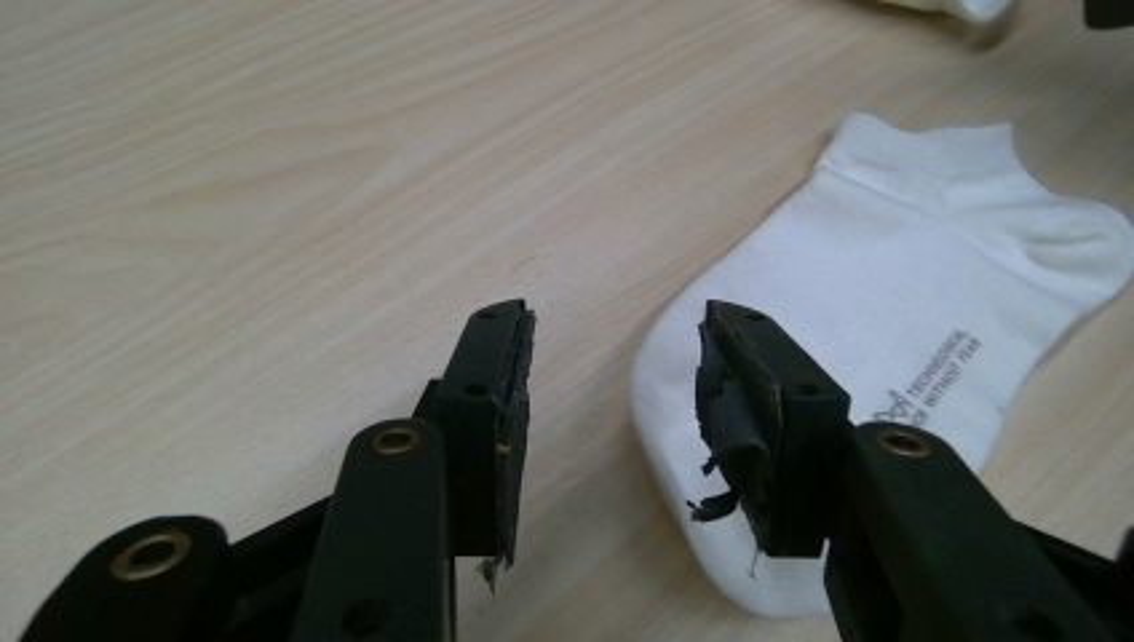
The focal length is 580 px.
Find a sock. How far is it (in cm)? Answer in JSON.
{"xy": [924, 263], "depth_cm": 16.9}
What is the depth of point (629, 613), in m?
0.122
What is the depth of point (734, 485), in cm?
8.6
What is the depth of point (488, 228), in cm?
16.9
